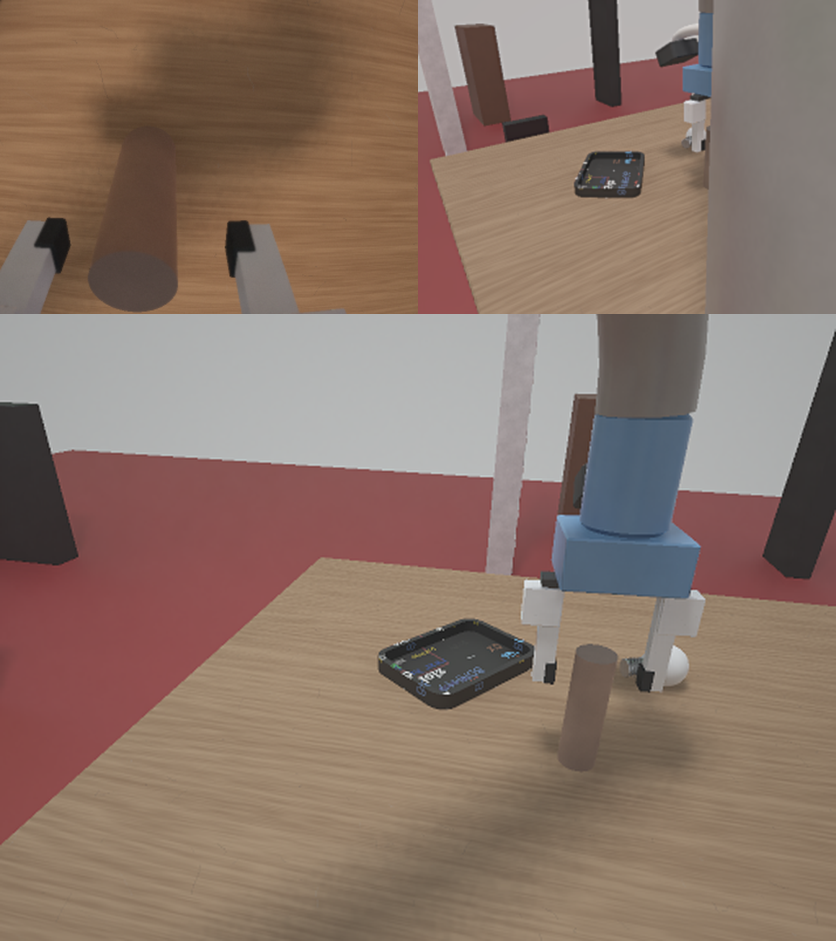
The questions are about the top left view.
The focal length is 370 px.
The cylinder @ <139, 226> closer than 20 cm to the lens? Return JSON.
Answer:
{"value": true}
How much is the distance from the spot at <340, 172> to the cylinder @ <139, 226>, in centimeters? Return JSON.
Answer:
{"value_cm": 12.6}
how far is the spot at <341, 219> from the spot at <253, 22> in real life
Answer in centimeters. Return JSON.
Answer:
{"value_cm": 12.3}
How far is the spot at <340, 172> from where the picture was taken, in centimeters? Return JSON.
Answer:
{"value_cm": 19.2}
